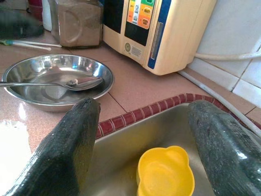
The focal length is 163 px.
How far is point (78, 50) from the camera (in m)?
0.43
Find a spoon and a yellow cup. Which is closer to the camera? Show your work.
Spoon: at (61, 84), depth ≈ 27.4 cm
Yellow cup: at (165, 172), depth ≈ 30.9 cm
Compare the depths: 27.4 < 30.9
Closer: spoon
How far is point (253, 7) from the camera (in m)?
0.32
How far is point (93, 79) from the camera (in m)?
0.29
